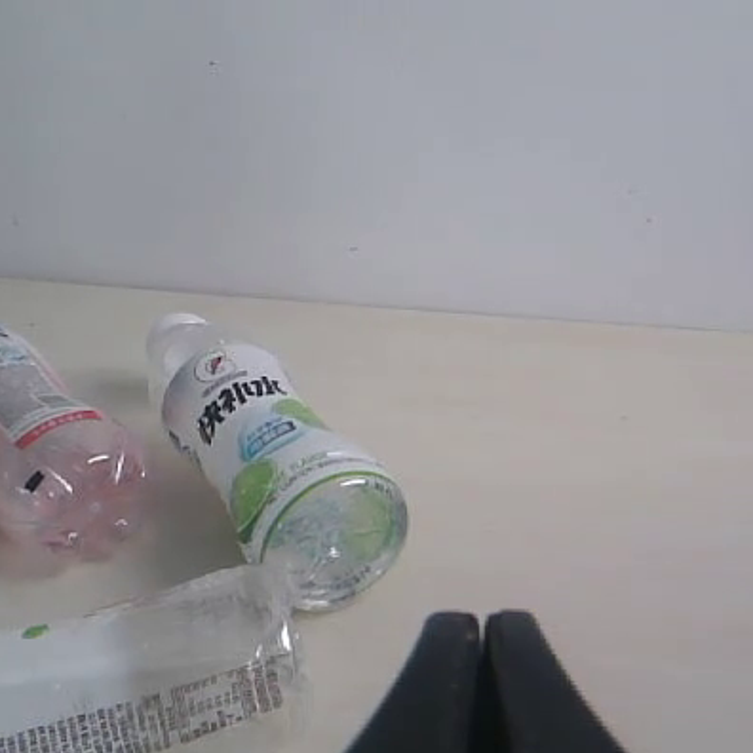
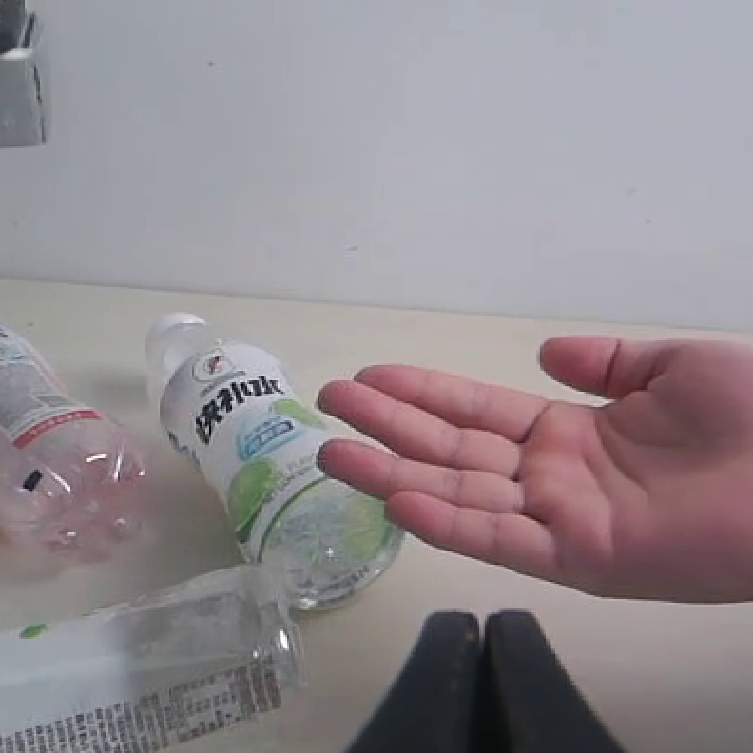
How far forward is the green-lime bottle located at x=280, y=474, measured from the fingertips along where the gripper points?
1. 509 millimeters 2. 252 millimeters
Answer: 2
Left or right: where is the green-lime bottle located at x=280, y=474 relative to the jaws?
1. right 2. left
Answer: 2
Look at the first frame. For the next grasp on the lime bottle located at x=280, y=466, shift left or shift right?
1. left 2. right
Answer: 1
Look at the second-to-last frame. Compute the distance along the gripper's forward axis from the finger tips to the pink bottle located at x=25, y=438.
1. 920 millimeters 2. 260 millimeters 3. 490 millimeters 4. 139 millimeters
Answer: 2
